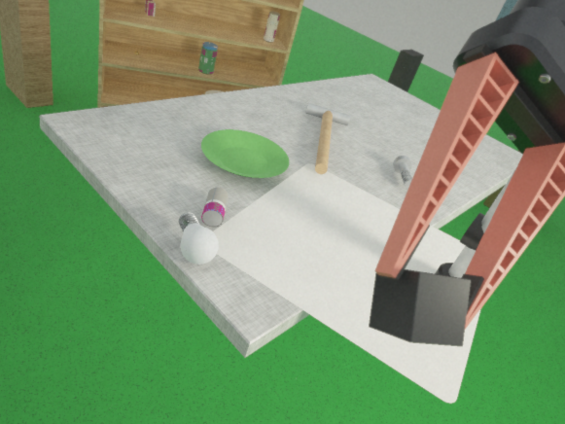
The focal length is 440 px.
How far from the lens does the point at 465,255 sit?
2.125 ft

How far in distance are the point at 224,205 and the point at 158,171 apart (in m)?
0.154

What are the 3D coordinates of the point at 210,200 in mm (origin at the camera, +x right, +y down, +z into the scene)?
(-110, -17, 672)

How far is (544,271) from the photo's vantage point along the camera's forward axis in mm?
2296

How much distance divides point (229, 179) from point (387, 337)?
0.379 m

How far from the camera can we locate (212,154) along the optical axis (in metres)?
0.820

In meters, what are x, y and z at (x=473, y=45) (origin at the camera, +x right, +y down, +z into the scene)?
(0.103, -0.090, 0.242)

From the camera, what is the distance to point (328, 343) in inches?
61.35

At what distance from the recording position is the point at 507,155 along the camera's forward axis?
1246 mm

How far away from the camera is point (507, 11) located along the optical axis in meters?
2.058

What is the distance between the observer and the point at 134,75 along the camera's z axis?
2318mm

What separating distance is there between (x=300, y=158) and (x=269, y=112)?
20.2 cm

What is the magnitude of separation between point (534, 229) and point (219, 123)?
0.788m

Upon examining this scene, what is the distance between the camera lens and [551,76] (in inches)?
8.77

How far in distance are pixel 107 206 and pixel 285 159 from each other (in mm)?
1207

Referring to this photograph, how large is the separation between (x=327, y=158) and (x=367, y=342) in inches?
16.89

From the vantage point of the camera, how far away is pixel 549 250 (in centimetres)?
248.6

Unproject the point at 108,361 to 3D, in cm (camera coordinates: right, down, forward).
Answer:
(-51.1, 43.6, 129.0)
